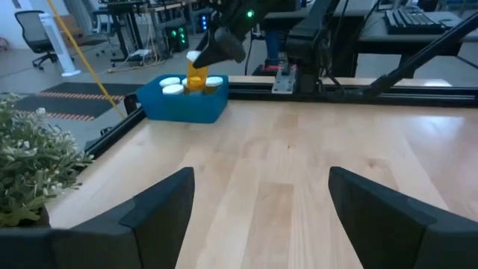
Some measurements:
Keeping the gripper fixed, to line up with it the bottle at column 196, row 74 would have to be pushed in this view to the right.
To line up with the blue bin at column 196, row 107, the gripper should sidestep left.
